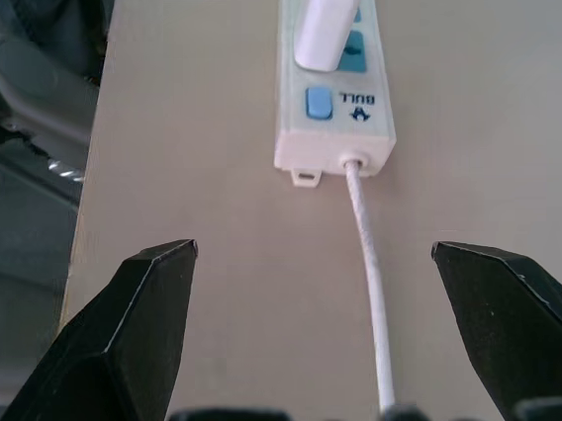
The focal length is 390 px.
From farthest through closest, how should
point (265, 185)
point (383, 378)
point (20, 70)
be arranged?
point (20, 70)
point (265, 185)
point (383, 378)

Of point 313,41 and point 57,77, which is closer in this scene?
point 313,41

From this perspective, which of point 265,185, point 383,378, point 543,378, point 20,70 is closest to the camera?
point 543,378

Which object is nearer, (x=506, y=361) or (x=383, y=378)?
(x=506, y=361)

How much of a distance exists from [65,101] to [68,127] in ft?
0.094

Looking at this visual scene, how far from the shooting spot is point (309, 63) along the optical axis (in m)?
0.205

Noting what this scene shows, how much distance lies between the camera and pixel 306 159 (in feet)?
0.668

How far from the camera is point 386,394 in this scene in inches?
6.05

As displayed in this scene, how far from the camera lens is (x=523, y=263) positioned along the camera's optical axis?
0.240 feet

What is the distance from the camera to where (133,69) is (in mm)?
252

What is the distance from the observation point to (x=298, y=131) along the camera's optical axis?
0.620ft

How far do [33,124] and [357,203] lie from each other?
0.364 meters

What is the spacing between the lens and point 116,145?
0.223 m

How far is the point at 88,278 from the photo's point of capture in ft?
0.611

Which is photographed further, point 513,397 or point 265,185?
point 265,185

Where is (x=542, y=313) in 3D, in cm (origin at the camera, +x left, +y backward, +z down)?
(-4.3, -6.4, 1.7)

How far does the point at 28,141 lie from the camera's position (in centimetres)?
43.1

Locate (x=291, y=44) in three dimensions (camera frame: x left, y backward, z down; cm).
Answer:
(-0.6, -21.7, -9.2)

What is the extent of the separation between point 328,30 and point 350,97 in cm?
3.5

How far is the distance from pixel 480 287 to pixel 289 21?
20.0 centimetres

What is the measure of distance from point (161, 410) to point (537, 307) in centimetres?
7.1

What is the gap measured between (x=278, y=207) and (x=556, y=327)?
0.549ft

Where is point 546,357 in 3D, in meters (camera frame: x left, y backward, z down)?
(-0.044, -0.063, 0.024)
